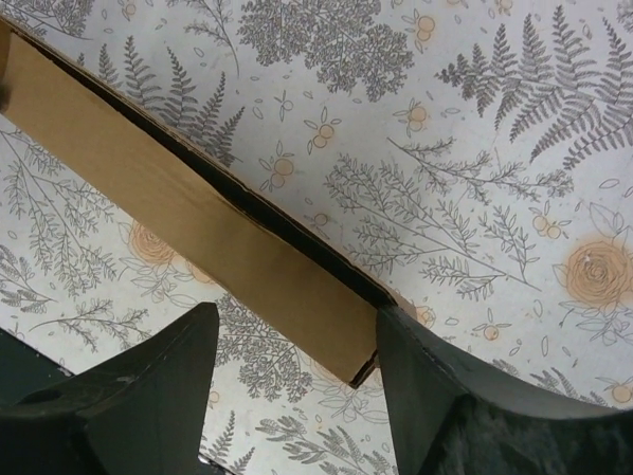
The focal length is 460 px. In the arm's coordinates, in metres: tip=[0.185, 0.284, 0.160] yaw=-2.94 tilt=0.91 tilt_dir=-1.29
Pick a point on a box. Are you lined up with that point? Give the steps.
Box: pixel (283, 272)
Spot straight below the gripper: (303, 309)
Gap right in the image ≈ -0.007 m
Gap up in the image ≈ 0.014 m
Image right, in the arm's axes = (cos(yaw), sin(yaw)) = (cos(-2.94), sin(-2.94)) = (-0.980, -0.200)
Image up, in the arm's axes = (-sin(yaw), cos(yaw)) = (0.200, -0.980)
Move = gap right × image right + gap up × image up = -0.007 × (-0.980, -0.200) + 0.014 × (0.200, -0.980) = (0.010, -0.012) m
Goal = tip + move = (0.185, 0.284) + (0.010, -0.012) = (0.195, 0.272) m
Length of the move = √(0.010² + (-0.012)²) = 0.016 m
Lined up (within 0.02 m)? 0.016 < 0.02, so yes
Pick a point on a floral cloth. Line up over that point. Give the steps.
Floral cloth: pixel (491, 138)
Spot straight below the gripper: (303, 309)
Gap right in the image ≈ 0.110 m
Gap up in the image ≈ 0.101 m
Image right, in the arm's axes = (cos(yaw), sin(yaw)) = (cos(-2.94), sin(-2.94)) = (-0.980, -0.200)
Image up, in the arm's axes = (-sin(yaw), cos(yaw)) = (0.200, -0.980)
Move = gap right × image right + gap up × image up = 0.110 × (-0.980, -0.200) + 0.101 × (0.200, -0.980) = (-0.088, -0.121) m
Goal = tip + move = (0.185, 0.284) + (-0.088, -0.121) = (0.097, 0.163) m
Length of the move = √((-0.088)² + (-0.121)²) = 0.150 m
Lined up before moving (within 0.02 m)? 0.150 ≥ 0.02, so no
